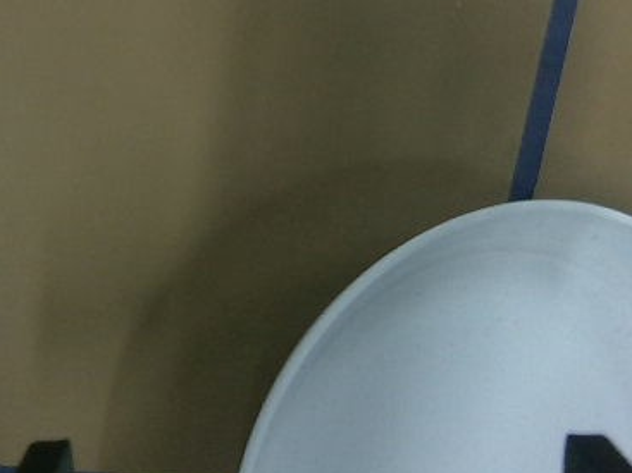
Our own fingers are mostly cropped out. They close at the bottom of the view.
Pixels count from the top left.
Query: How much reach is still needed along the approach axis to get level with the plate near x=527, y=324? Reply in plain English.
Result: The plate lies ahead of the gripper tips, along the gripper axis, by 11.2 centimeters.
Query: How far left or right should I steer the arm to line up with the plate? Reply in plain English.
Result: For the fingers to line up with the plate, the hand should shift 8.1 centimeters to the right.
